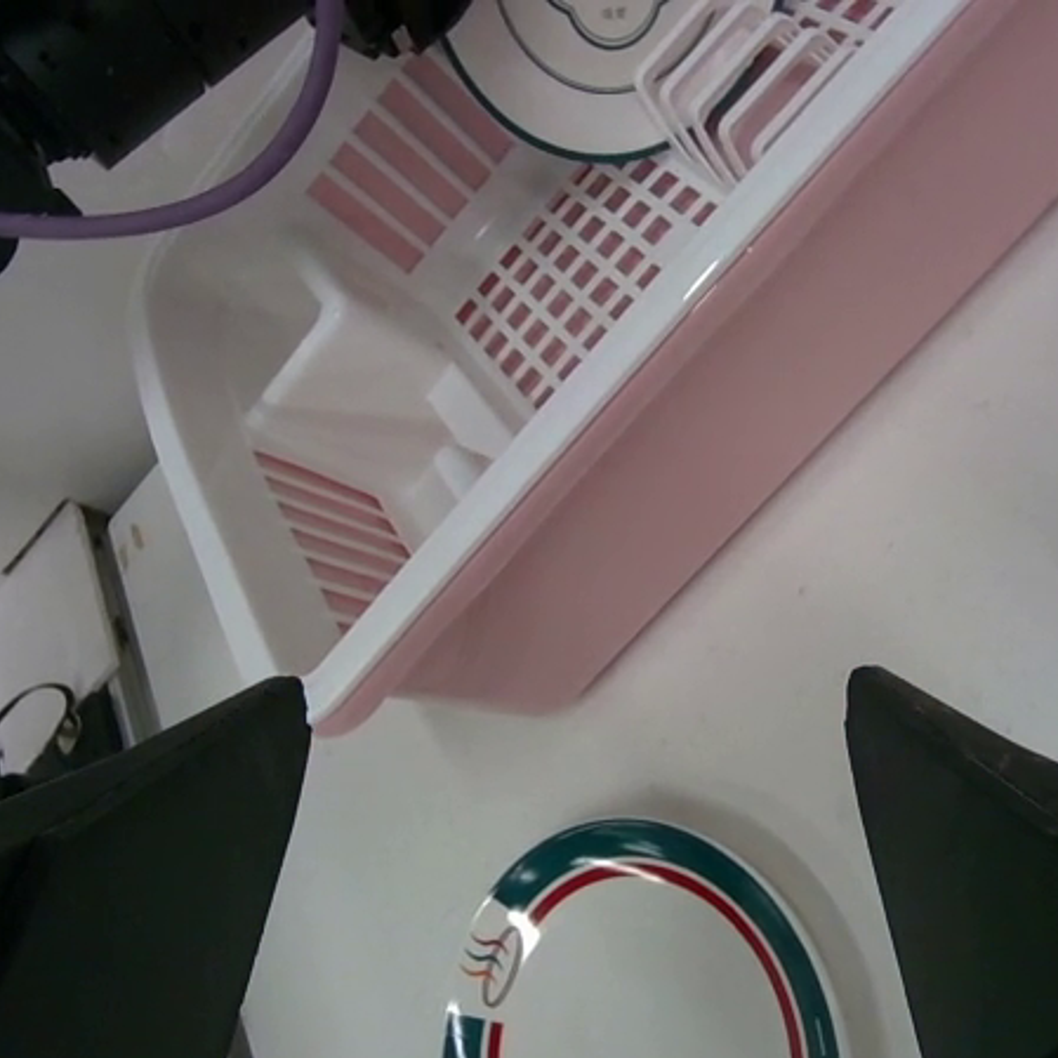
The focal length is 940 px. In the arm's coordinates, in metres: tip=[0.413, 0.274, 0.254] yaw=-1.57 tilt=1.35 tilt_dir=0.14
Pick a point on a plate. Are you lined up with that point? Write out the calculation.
Plate: pixel (642, 988)
Spot straight below the gripper: (922, 856)
Gap right in the image ≈ -0.114 m
Gap up in the image ≈ -0.040 m
Image right, in the arm's axes = (cos(yaw), sin(yaw)) = (cos(-1.57), sin(-1.57)) = (0.001, -1.000)
Image up, in the arm's axes = (-sin(yaw), cos(yaw)) = (1.000, 0.001)
Move = gap right × image right + gap up × image up = -0.114 × (0.001, -1.000) + (-0.040) × (1.000, 0.001) = (-0.040, 0.114) m
New position = tip + move = (0.413, 0.274) + (-0.040, 0.114) = (0.373, 0.388) m
Length of the move = √((-0.040)² + 0.114²) = 0.121 m
Lined up (within 0.02 m)? 0.121 ≥ 0.02, so no
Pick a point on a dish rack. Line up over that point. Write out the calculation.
Dish rack: pixel (474, 382)
Spot straight below the gripper: (922, 856)
Gap right in the image ≈ -0.179 m
Gap up in the image ≈ 0.241 m
Image right, in the arm's axes = (cos(yaw), sin(yaw)) = (cos(-1.57), sin(-1.57)) = (0.001, -1.000)
Image up, in the arm's axes = (-sin(yaw), cos(yaw)) = (1.000, 0.001)
Move = gap right × image right + gap up × image up = -0.179 × (0.001, -1.000) + 0.241 × (1.000, 0.001) = (0.241, 0.179) m
New position = tip + move = (0.413, 0.274) + (0.241, 0.179) = (0.654, 0.453) m
Length of the move = √(0.241² + 0.179²) = 0.300 m
Lined up before the move (within 0.02 m)? 0.300 ≥ 0.02, so no
